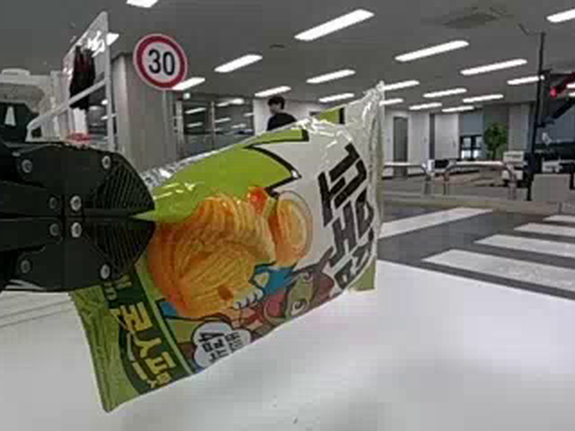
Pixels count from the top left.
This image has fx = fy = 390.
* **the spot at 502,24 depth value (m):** 5.45
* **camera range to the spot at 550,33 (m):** 5.97
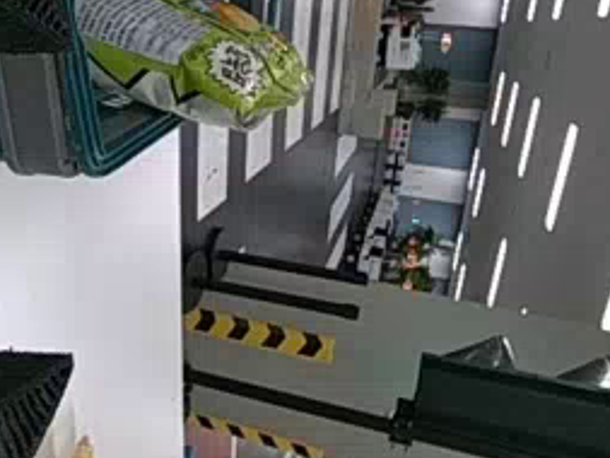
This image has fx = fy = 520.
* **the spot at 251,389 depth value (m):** 1.85
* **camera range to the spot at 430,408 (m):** 1.79
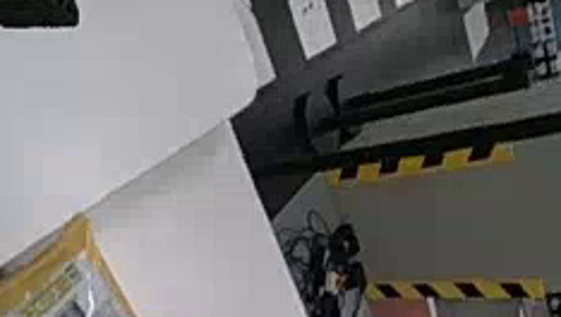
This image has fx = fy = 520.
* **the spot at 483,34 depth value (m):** 7.21
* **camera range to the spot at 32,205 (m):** 0.33
